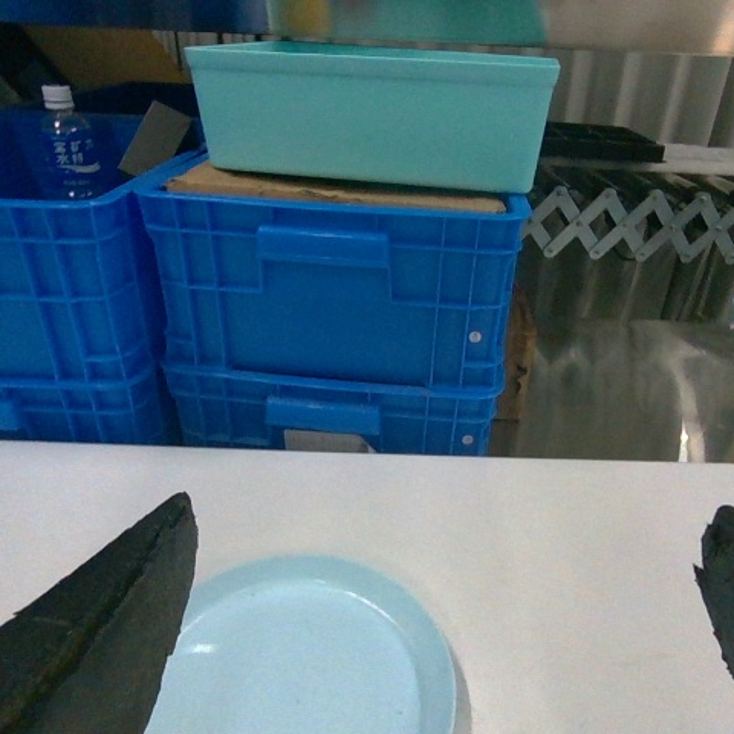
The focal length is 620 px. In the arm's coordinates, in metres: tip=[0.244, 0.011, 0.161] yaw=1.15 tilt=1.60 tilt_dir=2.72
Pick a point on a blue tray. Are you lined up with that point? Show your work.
Blue tray: at (306, 652)
Going straight down, the gripper lands: below the image
Error right in the image ≈ -0.055 m
Error up in the image ≈ 0.165 m
Image right, in the arm's axes = (cos(yaw), sin(yaw)) = (cos(1.15), sin(1.15)) = (0.408, 0.913)
Image up, in the arm's axes = (-sin(yaw), cos(yaw)) = (-0.913, 0.408)
Move = error right * image right + error up * image up = -0.055 * (0.408, 0.913) + 0.165 * (-0.913, 0.408) = (-0.173, 0.017) m
New position = tip + move = (0.244, 0.011) + (-0.173, 0.017) = (0.071, 0.028) m
Length of the move = sqrt((-0.173)^2 + 0.017^2) = 0.174 m
Lined up (within 0.02 m)? 0.174 >= 0.02, so no
